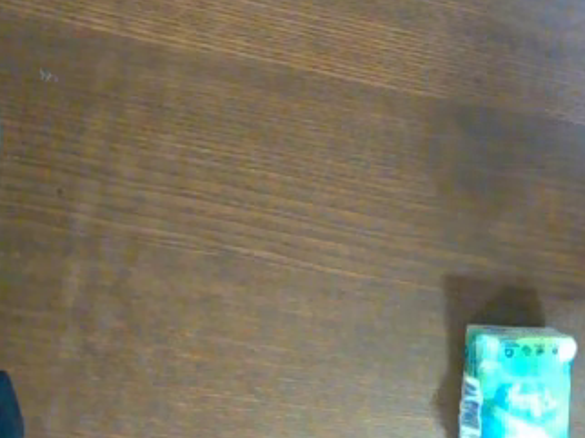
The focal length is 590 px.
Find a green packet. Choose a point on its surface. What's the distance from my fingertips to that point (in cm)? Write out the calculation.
Where the fingertips would meet: pixel (308, 401), depth ~ 9.5 cm
Green packet: pixel (516, 380), depth ~ 29.9 cm
Forward = object depth - fingertip depth = 29.9 - 9.5 = 20.4 cm
Right of the fingertips ~ 10.4 cm
Down from the fingertips ~ 6.2 cm
Distance = sqrt(forward**2 + right**2 + down**2) = sqrt(20.4**2 + 10.4**2 + 6.2**2) = 23.7 cm
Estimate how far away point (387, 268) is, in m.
0.325
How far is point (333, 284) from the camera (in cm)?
32.3
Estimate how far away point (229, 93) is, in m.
0.316
